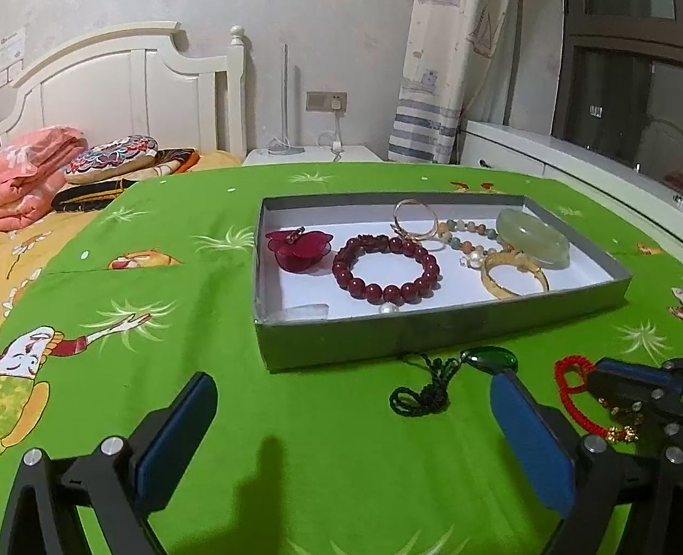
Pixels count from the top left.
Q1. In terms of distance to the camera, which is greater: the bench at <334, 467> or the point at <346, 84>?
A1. the point at <346, 84>

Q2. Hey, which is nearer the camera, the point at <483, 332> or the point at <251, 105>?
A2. the point at <483, 332>

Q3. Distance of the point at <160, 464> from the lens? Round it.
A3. 3 in

